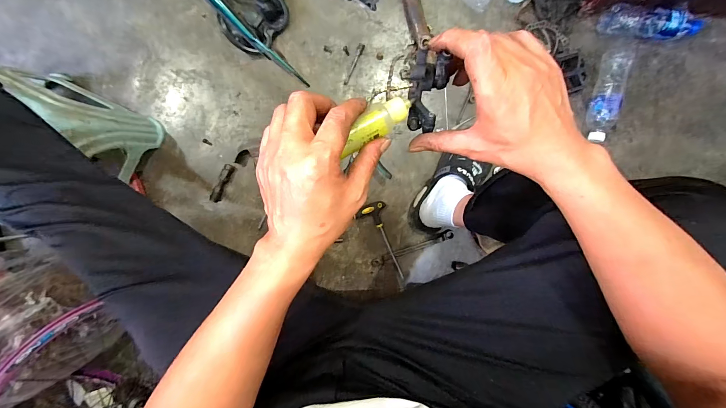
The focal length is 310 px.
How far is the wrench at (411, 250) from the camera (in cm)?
77.0
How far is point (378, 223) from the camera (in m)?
0.762
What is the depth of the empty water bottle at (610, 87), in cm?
74.4
